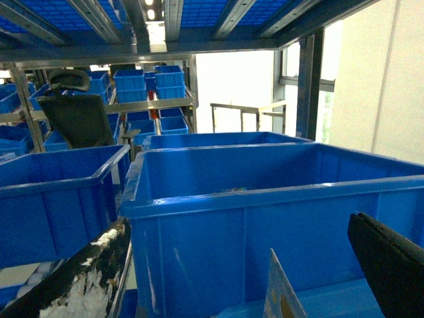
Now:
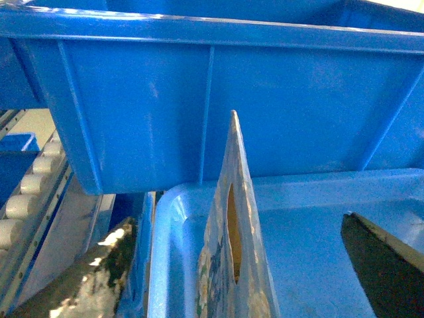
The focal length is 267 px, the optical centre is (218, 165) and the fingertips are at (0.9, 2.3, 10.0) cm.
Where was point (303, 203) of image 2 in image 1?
[337, 311]
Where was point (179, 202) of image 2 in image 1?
out of view
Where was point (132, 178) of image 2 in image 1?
[190, 305]
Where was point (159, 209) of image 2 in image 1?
out of view
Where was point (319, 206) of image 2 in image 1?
[352, 312]
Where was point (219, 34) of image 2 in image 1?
[249, 200]
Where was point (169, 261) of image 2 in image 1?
out of view
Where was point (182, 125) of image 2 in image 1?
[228, 261]
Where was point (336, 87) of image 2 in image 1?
[326, 219]
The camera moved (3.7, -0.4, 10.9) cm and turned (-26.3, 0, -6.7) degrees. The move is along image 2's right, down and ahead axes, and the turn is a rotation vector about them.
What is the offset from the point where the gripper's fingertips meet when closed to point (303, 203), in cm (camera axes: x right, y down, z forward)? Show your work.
Same point in image 1: (337, 311)
Lens distortion: too large to triangulate
Depth by eye: about 29.8 cm
Right of the camera = (x - centre x) * depth / focal length = (303 - 218) * 29.8 / 267 = 9.5 cm
Down from the camera = (y - centre y) * depth / focal length = (203 - 165) * 29.8 / 267 = 4.2 cm
From the fingertips = (right, down, depth) - fingertips = (9.5, 4.2, 29.8) - (0.9, 2.3, 10.0) = (8.6, 1.9, 19.8) cm
Between the fingers? no
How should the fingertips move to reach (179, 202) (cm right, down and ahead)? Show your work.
Same point in image 1: out of view, so can't triangulate
Depth by eye: about 26.1 cm
Right of the camera = (x - centre x) * depth / focal length = (179 - 218) * 26.1 / 267 = -3.8 cm
Down from the camera = (y - centre y) * depth / focal length = (202 - 165) * 26.1 / 267 = 3.6 cm
From the fingertips = (right, down, depth) - fingertips = (-3.8, 3.6, 26.1) - (0.9, 2.3, 10.0) = (-4.7, 1.3, 16.1) cm
Between the fingers? no
